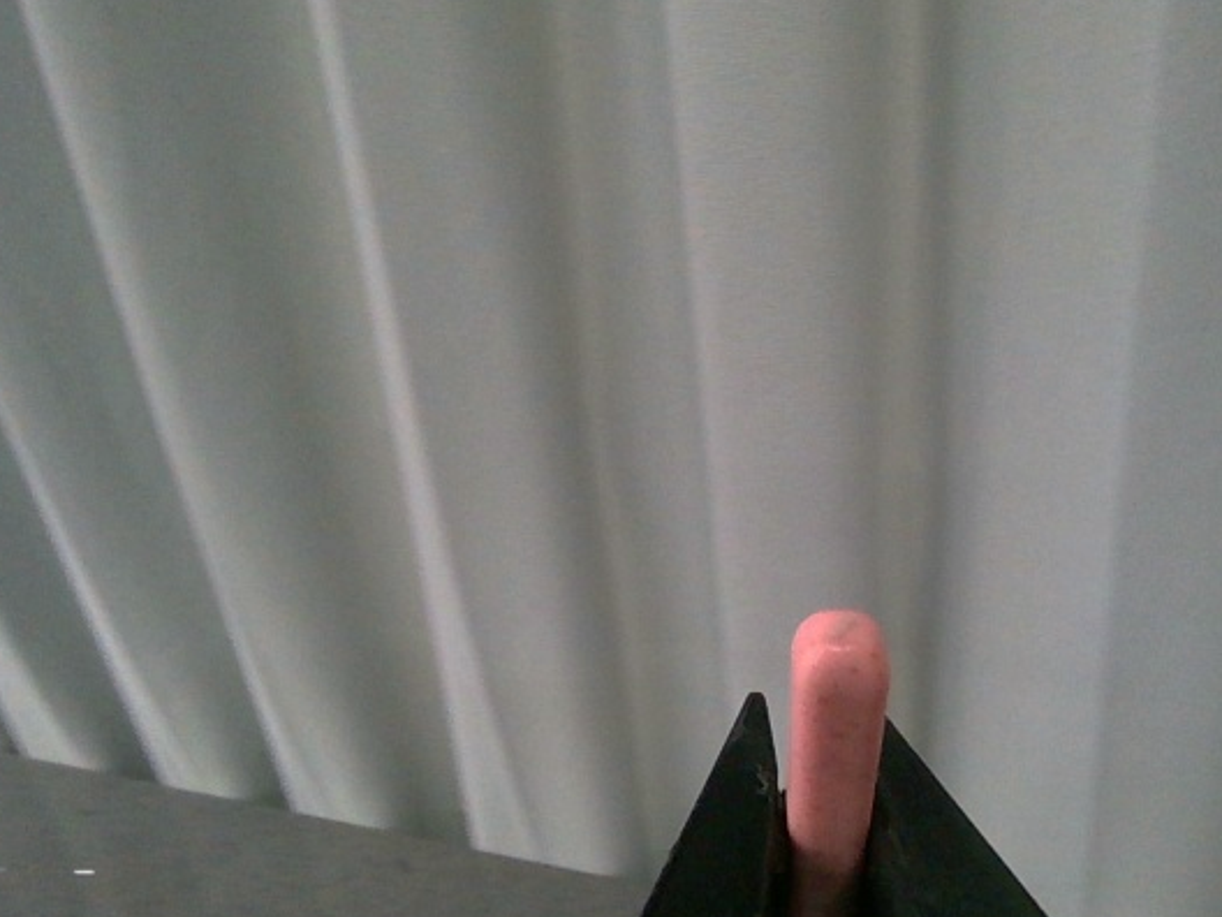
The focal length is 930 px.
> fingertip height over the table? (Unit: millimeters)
about 404 millimeters
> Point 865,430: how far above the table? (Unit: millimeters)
about 329 millimeters
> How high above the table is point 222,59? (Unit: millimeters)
about 510 millimeters
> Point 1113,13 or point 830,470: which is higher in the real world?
point 1113,13
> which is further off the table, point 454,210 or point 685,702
point 454,210
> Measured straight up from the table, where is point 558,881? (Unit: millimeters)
about 0 millimeters
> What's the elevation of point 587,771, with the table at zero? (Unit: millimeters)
about 88 millimeters
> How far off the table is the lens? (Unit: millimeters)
about 464 millimeters
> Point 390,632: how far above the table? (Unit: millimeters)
about 162 millimeters
